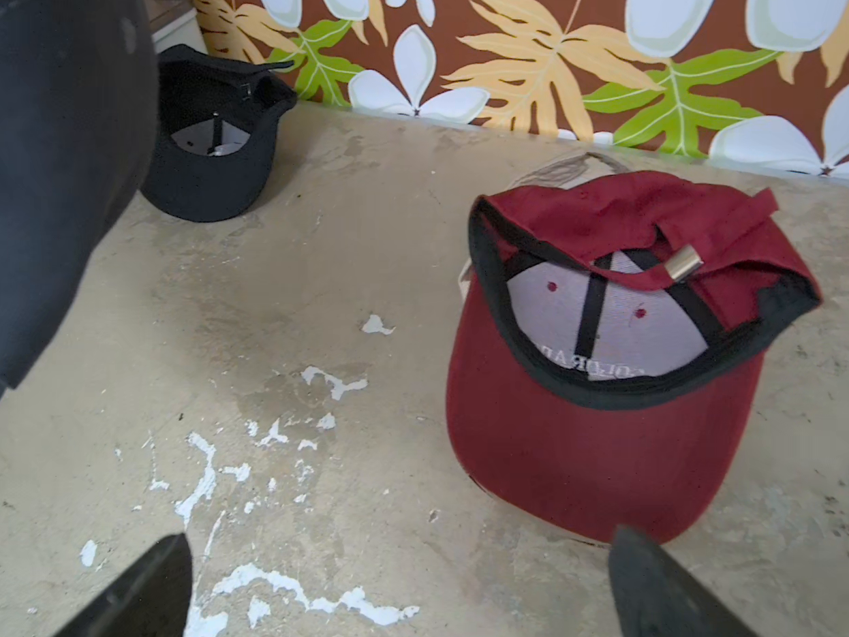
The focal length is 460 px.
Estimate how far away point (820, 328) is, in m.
0.380
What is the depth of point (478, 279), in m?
0.310
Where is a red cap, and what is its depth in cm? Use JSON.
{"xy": [595, 458], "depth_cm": 28.6}
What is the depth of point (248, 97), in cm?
62.2
